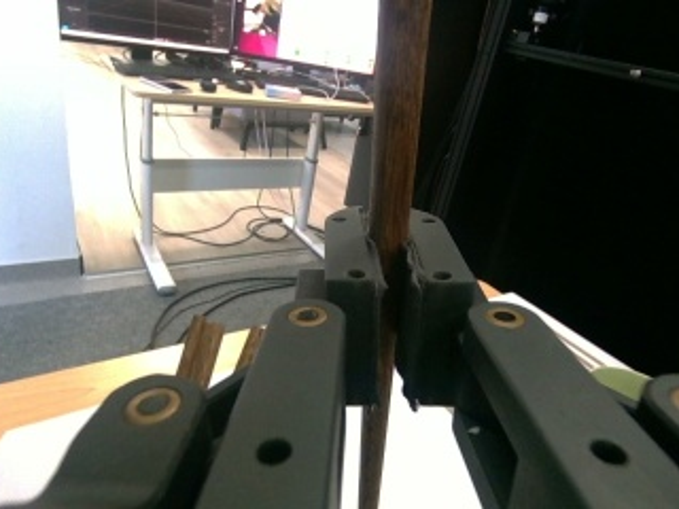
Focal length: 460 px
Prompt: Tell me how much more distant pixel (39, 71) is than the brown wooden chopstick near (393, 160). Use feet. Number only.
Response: 4.2

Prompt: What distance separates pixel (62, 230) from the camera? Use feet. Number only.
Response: 5.3

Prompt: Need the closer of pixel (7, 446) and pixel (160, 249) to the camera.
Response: pixel (7, 446)

